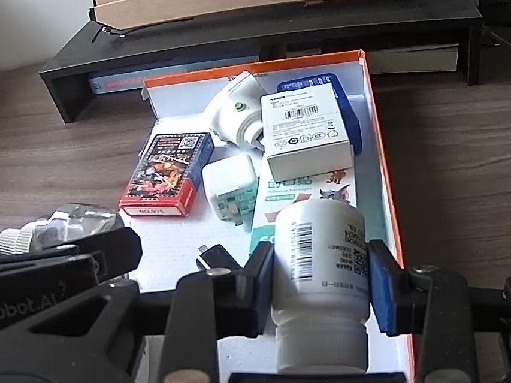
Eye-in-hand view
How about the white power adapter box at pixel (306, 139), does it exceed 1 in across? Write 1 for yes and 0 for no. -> 1
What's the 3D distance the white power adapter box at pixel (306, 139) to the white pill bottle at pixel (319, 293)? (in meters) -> 0.198 m
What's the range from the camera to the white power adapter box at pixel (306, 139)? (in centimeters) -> 30.9 cm
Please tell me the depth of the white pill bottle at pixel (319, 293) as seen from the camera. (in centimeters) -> 11.7 cm
